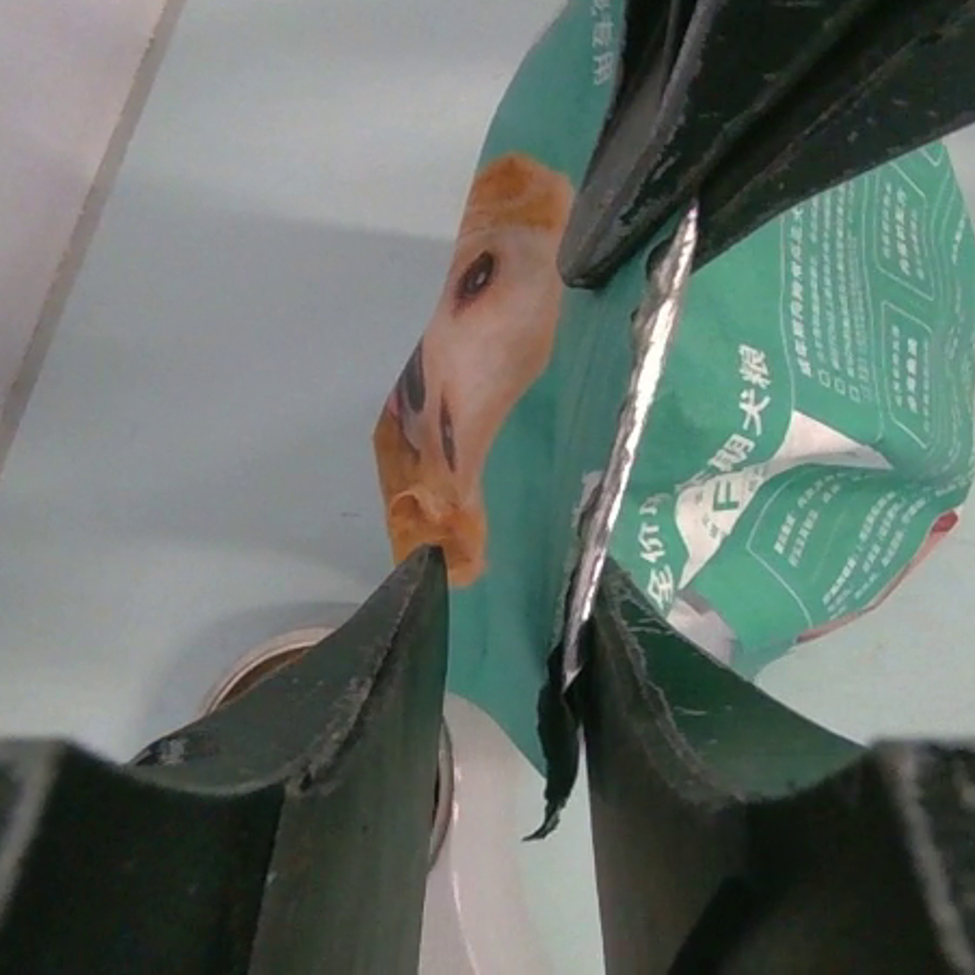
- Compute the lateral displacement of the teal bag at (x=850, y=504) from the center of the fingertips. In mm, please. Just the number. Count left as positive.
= -96
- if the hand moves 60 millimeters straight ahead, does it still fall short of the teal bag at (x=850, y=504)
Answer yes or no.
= Yes
